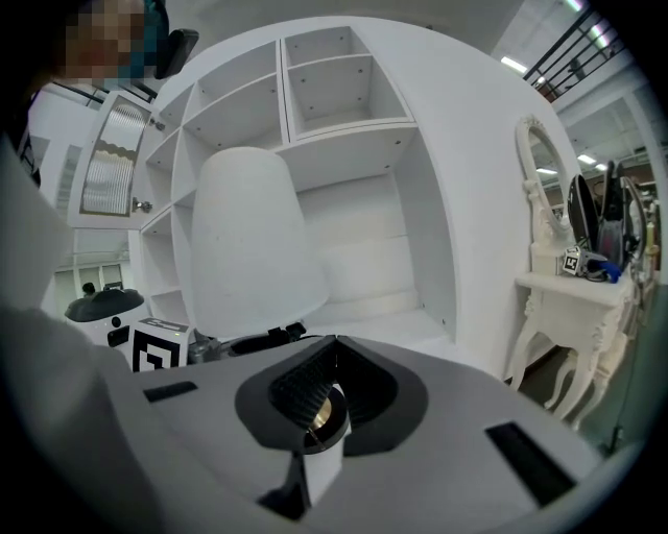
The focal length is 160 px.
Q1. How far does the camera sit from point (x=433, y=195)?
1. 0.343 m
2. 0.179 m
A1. 1

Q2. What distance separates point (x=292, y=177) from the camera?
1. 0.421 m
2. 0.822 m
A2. 1

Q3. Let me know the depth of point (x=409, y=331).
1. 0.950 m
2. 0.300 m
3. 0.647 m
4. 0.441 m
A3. 4

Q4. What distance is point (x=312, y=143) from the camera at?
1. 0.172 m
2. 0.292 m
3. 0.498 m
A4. 2

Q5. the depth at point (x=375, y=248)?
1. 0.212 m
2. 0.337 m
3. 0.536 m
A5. 3

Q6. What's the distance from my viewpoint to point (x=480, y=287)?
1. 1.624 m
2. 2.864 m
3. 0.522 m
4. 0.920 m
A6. 3

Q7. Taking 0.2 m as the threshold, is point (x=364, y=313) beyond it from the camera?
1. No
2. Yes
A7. 2

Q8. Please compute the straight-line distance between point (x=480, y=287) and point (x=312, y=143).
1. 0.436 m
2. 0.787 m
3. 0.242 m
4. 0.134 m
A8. 2

